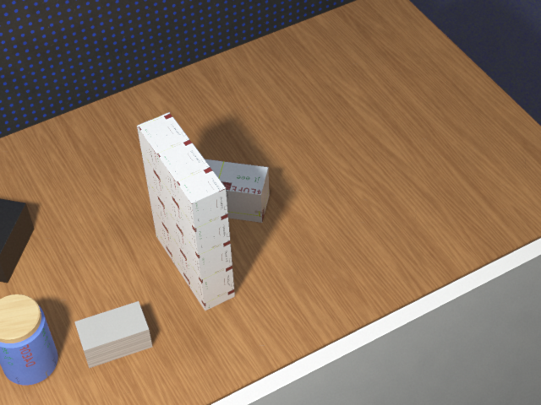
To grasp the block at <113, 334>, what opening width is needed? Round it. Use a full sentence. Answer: The block at <113, 334> is approximately 10 cm in width.
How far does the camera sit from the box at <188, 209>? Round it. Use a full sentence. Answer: The depth of the box at <188, 209> is 147 cm.
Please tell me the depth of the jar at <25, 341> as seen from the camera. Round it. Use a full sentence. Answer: In camera coordinates, the jar at <25, 341> has a depth of 148 cm.
